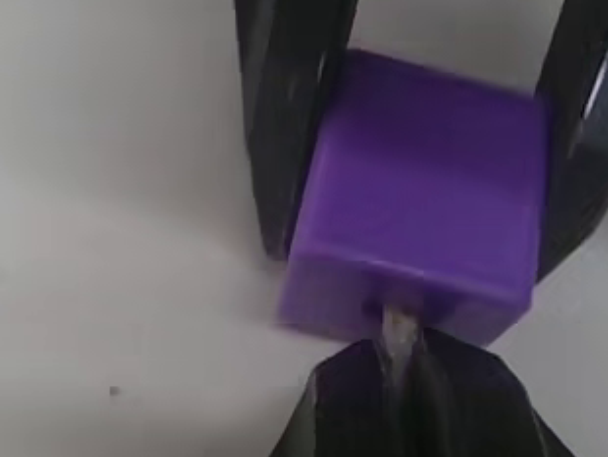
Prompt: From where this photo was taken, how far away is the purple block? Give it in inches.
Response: 3.7 inches

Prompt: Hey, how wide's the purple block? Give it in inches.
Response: 1.1 inches

